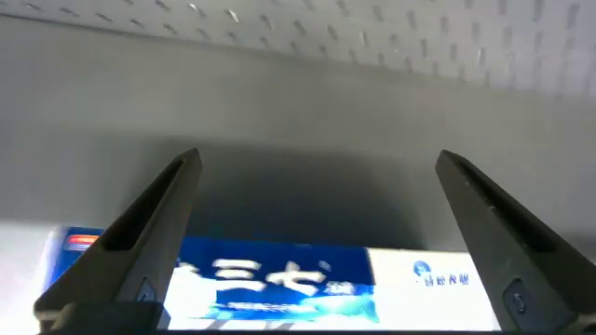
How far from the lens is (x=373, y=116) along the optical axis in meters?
0.258

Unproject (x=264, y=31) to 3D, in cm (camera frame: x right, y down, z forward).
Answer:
(-2.6, -11.0, 23.6)

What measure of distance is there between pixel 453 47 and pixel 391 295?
19.9cm

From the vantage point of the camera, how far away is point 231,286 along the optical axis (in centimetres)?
15.1

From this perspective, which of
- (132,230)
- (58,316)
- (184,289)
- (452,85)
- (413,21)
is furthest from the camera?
(452,85)

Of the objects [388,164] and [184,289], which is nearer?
[184,289]

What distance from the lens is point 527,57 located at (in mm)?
251

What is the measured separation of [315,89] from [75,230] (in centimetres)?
19.0

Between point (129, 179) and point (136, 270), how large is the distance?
161 millimetres

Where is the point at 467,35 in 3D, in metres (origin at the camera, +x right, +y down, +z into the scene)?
(0.128, -0.105, 0.232)

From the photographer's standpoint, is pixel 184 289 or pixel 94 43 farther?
pixel 94 43

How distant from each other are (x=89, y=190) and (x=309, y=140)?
0.159m

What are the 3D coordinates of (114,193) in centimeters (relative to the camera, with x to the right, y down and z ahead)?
(-12.6, 1.3, 21.1)

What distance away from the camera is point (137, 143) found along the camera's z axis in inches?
8.72

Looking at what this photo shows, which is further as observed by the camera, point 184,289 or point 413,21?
point 413,21

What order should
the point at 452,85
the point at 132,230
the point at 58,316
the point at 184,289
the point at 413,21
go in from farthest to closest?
the point at 452,85, the point at 413,21, the point at 184,289, the point at 132,230, the point at 58,316

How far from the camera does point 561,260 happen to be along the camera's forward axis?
0.074 m

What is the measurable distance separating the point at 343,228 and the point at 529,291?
0.503 ft

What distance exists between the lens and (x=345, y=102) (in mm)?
257

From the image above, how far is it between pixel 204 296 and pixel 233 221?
73 mm

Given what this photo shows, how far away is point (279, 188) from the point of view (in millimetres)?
228

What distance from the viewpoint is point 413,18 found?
0.219m

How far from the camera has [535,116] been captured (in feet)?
0.936
